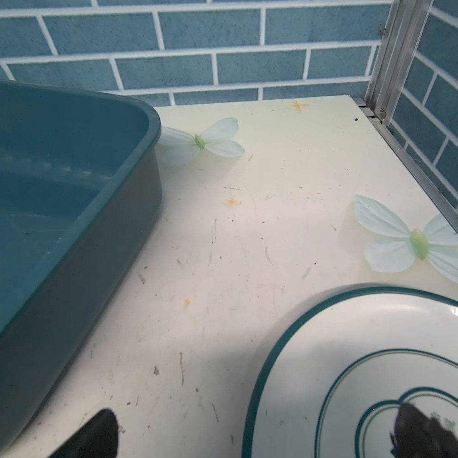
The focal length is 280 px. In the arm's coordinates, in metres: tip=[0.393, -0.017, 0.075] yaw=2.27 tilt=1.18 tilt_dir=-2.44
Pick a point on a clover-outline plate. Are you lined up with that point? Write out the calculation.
Clover-outline plate: pixel (407, 387)
Where the gripper would land, going straight down: (248, 447)
Gap right in the image ≈ 0.091 m
Gap up in the image ≈ 0.028 m
Image right, in the arm's axes = (cos(yaw), sin(yaw)) = (cos(2.27), sin(2.27)) = (-0.644, 0.765)
Image up, in the arm's axes = (-sin(yaw), cos(yaw)) = (-0.765, -0.644)
Move = gap right · image right + gap up · image up = 0.091 · (-0.644, 0.765) + 0.028 · (-0.765, -0.644) = (-0.080, 0.052) m
New position = tip + move = (0.393, -0.017) + (-0.080, 0.052) = (0.313, 0.035) m
Length of the move = √((-0.080)² + 0.052²) = 0.095 m
Lined up (within 0.02 m)? 0.095 ≥ 0.02, so no
